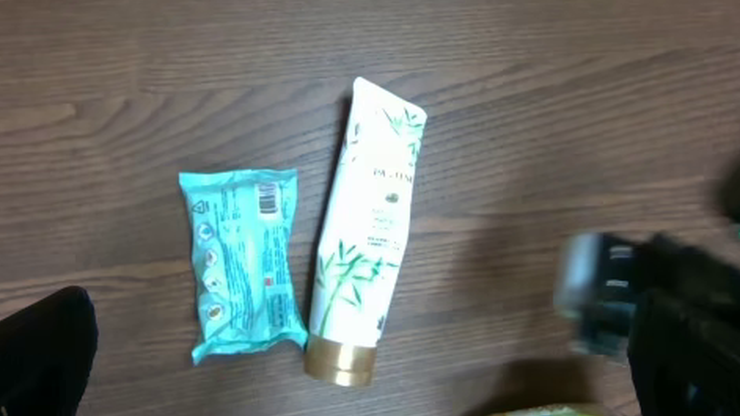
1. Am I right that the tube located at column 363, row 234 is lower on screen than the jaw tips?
No.
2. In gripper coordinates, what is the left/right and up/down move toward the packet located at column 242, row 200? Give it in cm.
You'd move 8.1 cm left and 13.1 cm down.
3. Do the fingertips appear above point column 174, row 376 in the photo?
Yes.
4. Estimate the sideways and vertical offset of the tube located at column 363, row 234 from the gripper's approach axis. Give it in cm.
Move the gripper 0.6 cm right and 14.9 cm down.
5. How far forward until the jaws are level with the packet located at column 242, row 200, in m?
The packet located at column 242, row 200 is 0.240 m ahead.
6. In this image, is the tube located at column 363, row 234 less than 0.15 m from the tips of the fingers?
No
